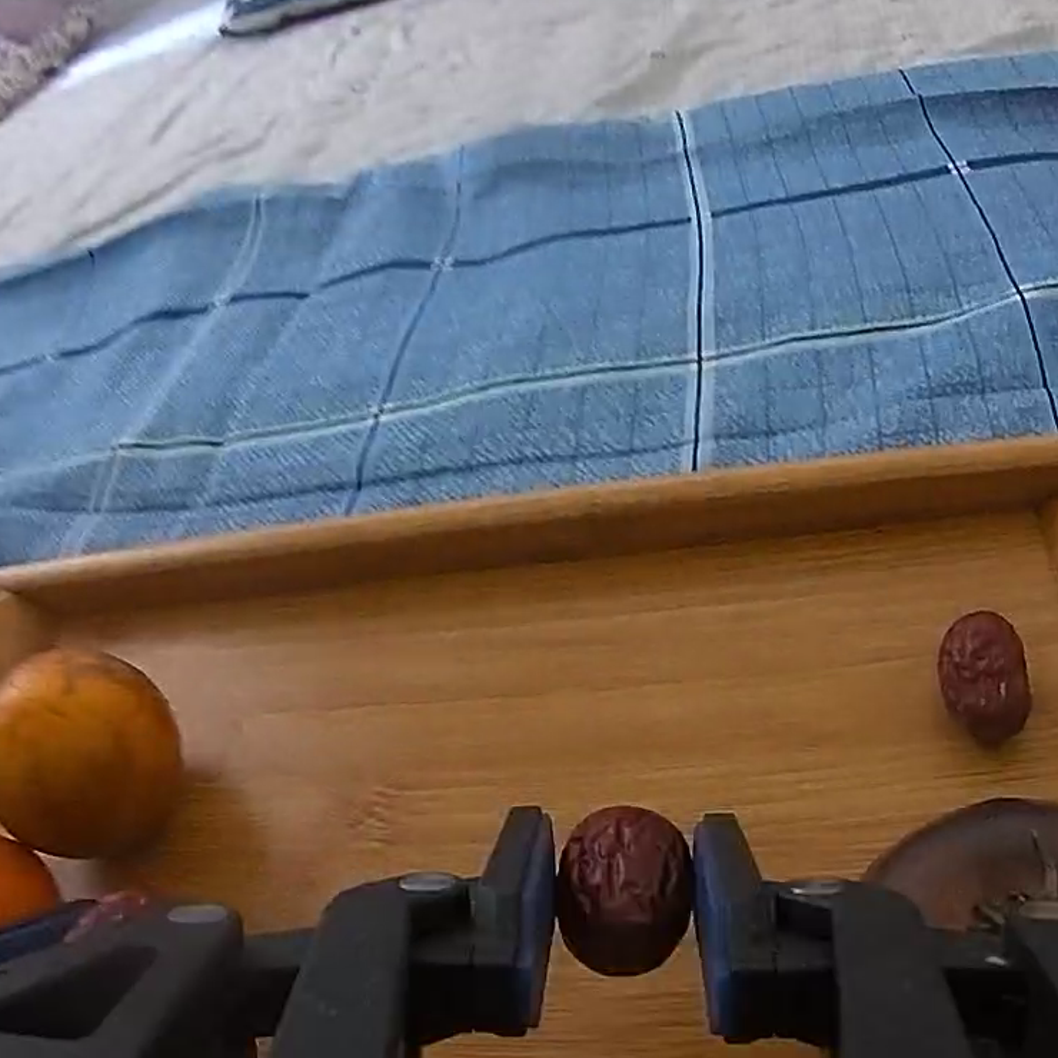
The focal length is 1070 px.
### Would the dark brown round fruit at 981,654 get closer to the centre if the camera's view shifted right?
yes

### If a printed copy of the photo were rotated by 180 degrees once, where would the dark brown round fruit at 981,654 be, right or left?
left

